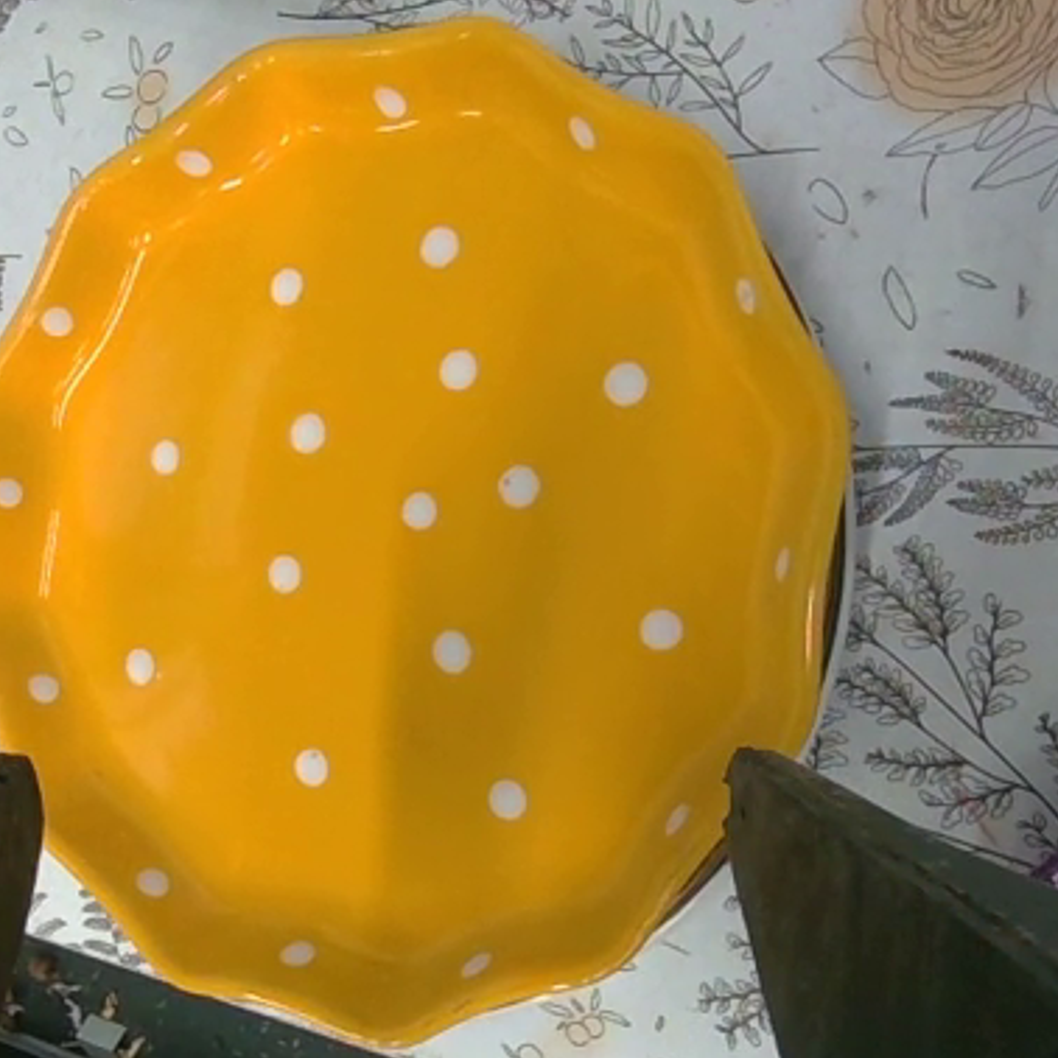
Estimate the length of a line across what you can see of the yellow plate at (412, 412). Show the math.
True span ≈ 19.0 cm
Opposite edges: (202, 93), (607, 970)
Span in pixels = √((607 − 202)² + (970 − 93)²) = 966 px
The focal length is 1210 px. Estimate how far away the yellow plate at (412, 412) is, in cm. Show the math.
Depth = focal length × true span ÷ span in pixels = 1210 × 19.0 ÷ 966 = 23.8 cm
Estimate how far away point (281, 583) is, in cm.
25.8
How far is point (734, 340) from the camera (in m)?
0.207
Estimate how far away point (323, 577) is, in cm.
25.2
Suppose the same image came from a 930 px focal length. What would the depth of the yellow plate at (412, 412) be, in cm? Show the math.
Depth = focal length × true span ÷ span in pixels = 930 × 19.0 ÷ 966 = 18.3 cm
